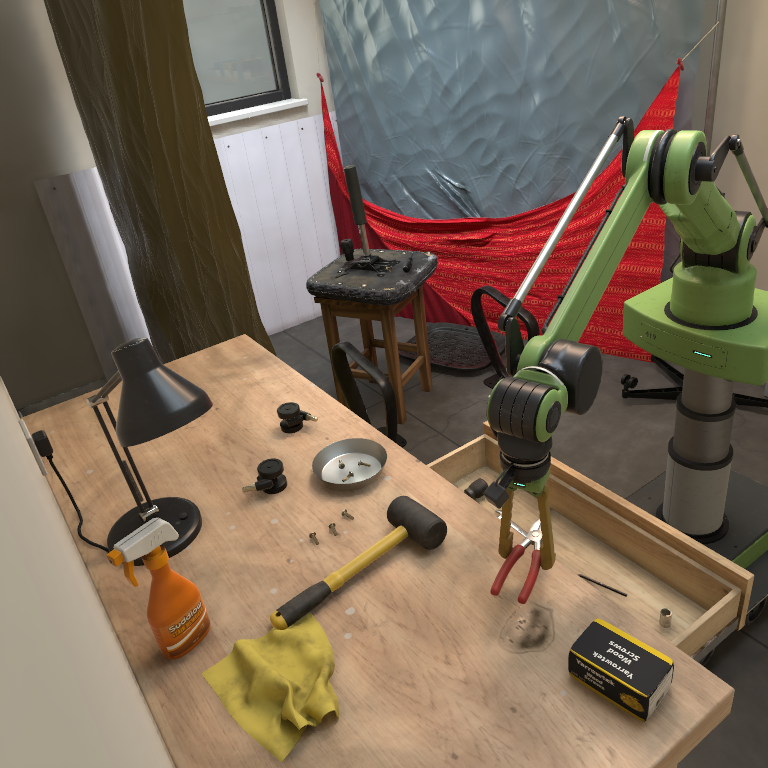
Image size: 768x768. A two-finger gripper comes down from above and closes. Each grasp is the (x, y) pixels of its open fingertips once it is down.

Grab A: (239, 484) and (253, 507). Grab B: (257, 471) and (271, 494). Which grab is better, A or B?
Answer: B

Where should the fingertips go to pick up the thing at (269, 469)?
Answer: [[250, 478], [291, 467]]

